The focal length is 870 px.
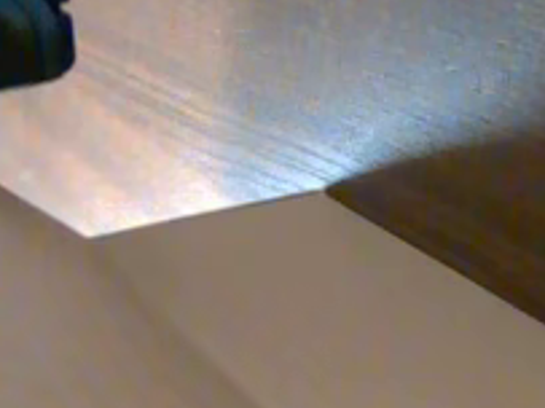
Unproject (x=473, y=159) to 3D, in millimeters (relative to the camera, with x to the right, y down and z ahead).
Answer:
(65, -14, 275)

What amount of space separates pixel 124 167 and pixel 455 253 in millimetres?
262

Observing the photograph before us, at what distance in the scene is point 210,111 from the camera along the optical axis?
16.25 inches

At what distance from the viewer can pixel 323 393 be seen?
0.669 ft

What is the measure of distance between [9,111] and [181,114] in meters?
0.282

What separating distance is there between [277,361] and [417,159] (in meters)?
0.111

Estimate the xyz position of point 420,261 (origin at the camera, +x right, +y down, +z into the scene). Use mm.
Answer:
(51, 20, 294)

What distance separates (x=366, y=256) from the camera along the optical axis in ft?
0.955

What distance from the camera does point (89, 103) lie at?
21.10 inches

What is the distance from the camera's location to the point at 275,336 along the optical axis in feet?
0.741

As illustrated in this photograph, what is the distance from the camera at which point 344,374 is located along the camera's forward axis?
0.702 feet

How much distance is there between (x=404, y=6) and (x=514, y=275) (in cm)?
9.6

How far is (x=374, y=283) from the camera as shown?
0.272 meters

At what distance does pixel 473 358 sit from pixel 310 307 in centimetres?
4.8

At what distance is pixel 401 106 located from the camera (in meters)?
0.301

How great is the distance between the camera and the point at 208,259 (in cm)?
27.0

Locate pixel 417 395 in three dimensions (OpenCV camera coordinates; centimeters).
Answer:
(3.6, 4.7, 21.0)

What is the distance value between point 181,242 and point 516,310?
10.9 cm
